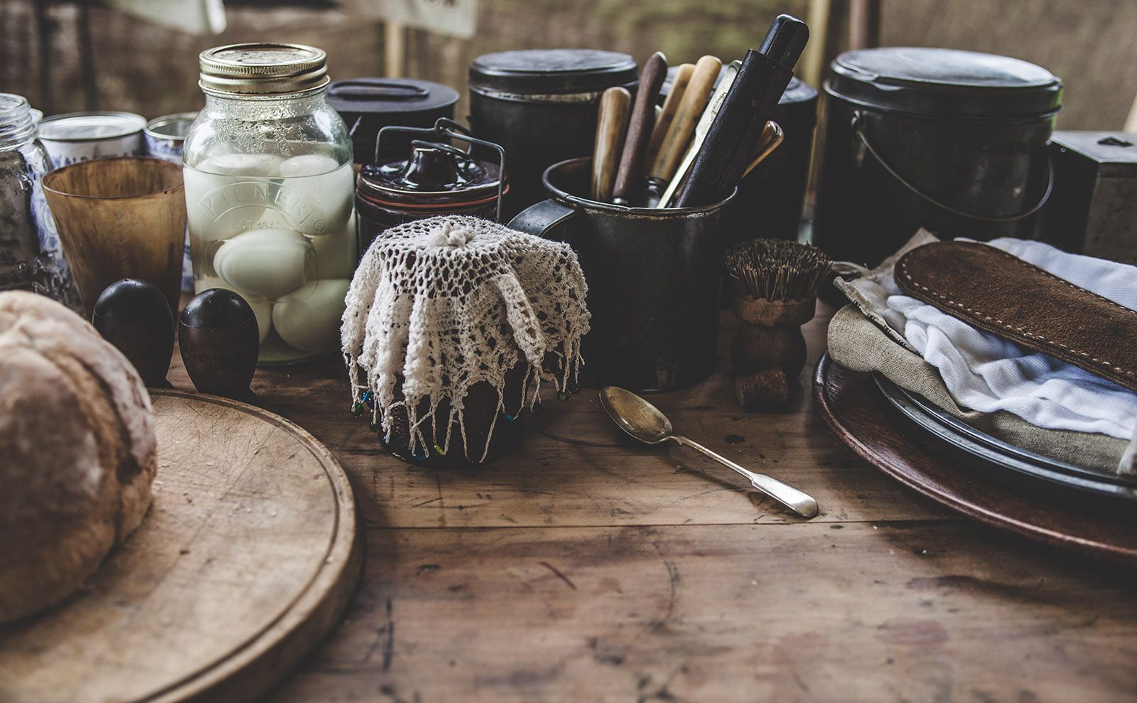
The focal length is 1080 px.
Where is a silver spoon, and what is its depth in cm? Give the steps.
Pixel: (662, 431)
Endpoints: (600, 395), (816, 513)
Size in the image = √((816 - 600)² + (513 - 395)²) = 246 px
Actual size ≈ 12.5 cm
Depth = focal length · actual size / size in the image = 1080 · 12.5 / 246 = 54.9 cm
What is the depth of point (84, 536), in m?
0.417
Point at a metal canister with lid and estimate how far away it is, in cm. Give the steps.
Pixel: (931, 149)
Endpoints: (818, 188), (1061, 104)
Size in the image = √((1061 - 818)² + (188 - 104)²) = 257 px
Actual size ≈ 15.3 cm
Depth = focal length · actual size / size in the image = 1080 · 15.3 / 257 = 64.3 cm
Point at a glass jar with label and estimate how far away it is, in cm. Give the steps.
Pixel: (273, 193)
Endpoints: (253, 43), (295, 360)
Size in the image = √((295 - 253)² + (360 - 43)²) = 320 px
Actual size ≈ 16.7 cm
Depth = focal length · actual size / size in the image = 1080 · 16.7 / 320 = 56.4 cm
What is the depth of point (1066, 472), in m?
0.454
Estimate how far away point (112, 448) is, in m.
0.433
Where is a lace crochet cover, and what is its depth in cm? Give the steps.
Pixel: (460, 318)
Endpoints: (344, 357), (583, 280)
Size in the image = √((583 - 344)² + (357 - 280)²) = 251 px
Actual size ≈ 11.3 cm
Depth = focal length · actual size / size in the image = 1080 · 11.3 / 251 = 48.6 cm
